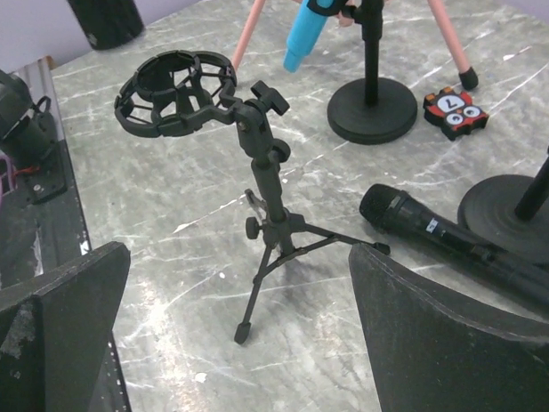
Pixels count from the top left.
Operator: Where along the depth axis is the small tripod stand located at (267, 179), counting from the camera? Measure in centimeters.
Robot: about 30.0 cm
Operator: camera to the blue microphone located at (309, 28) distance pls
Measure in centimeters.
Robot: about 41.8 cm
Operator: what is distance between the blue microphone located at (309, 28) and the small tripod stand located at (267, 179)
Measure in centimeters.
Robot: about 21.3 cm
